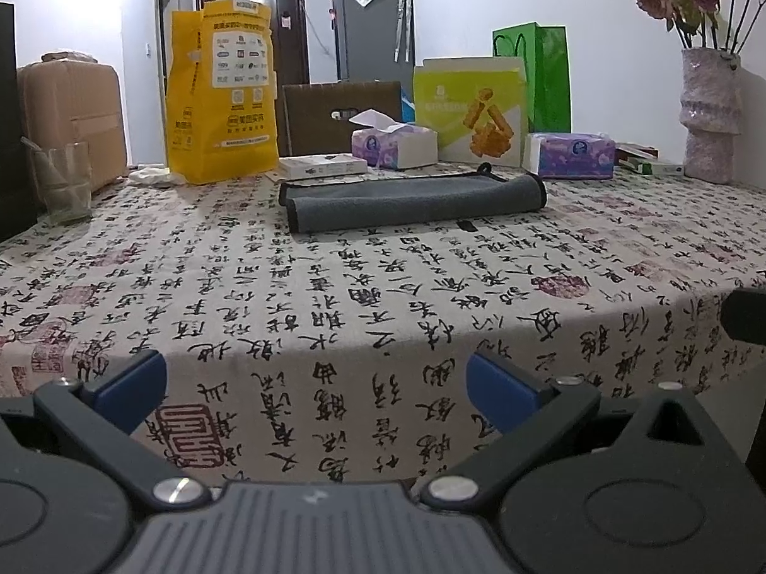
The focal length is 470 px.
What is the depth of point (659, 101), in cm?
88.6
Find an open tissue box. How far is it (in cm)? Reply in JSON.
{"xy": [393, 143], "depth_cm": 78.3}
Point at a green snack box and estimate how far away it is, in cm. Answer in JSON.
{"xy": [469, 118], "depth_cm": 81.4}
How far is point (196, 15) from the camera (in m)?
0.717
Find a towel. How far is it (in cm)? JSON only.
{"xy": [415, 200], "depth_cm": 48.7}
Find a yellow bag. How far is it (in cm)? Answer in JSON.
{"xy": [223, 96], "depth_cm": 74.7}
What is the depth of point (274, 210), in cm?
57.9
